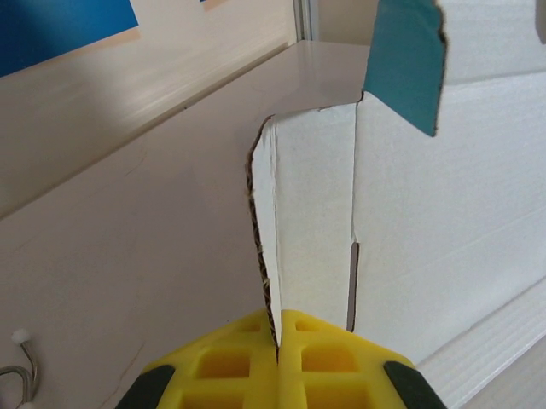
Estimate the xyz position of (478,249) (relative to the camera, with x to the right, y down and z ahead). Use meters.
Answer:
(0.097, 0.021, 0.157)

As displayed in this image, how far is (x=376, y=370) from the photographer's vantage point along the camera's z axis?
61mm

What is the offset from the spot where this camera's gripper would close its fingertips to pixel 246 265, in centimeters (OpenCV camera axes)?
(-2.5, 1.8, 19.8)

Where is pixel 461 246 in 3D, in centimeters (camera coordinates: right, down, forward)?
(8.4, 1.9, 14.8)

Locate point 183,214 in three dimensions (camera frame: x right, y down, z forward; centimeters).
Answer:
(-9.5, 1.1, 35.5)

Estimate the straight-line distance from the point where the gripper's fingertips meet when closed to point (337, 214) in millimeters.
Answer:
37

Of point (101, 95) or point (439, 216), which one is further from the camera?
point (101, 95)

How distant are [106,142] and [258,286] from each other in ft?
1.238

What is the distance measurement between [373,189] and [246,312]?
7.23 inches

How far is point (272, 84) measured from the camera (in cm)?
57.5

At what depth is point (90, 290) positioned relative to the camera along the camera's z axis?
11.62 inches

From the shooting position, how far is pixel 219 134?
18.56 inches

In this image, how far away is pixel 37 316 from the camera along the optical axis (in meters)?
0.283

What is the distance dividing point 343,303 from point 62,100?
48.4 cm

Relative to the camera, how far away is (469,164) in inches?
5.10

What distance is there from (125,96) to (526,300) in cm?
54.3

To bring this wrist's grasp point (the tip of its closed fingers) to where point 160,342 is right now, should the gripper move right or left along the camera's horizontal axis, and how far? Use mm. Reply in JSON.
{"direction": "left", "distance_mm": 86}

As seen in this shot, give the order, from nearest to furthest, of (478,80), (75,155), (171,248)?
(478,80) < (171,248) < (75,155)

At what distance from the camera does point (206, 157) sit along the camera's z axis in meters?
0.432

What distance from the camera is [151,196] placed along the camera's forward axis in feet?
1.268

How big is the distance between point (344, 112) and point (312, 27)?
0.772 meters

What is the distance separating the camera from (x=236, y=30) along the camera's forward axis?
64.5cm

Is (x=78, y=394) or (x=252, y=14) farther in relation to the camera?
(x=252, y=14)

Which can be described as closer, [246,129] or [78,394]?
[78,394]

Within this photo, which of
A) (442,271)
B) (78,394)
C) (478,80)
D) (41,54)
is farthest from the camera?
(41,54)

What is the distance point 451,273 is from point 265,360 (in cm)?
12.1

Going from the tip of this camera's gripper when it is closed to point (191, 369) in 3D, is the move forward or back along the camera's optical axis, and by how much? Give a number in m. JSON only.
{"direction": "back", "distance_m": 0.031}
